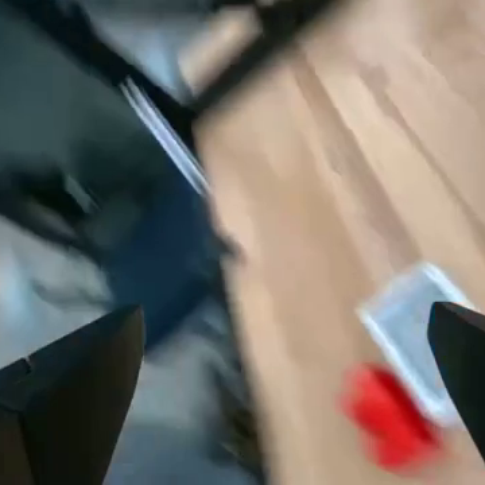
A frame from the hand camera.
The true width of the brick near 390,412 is 3.9cm.
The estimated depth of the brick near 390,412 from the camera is 27.9cm.
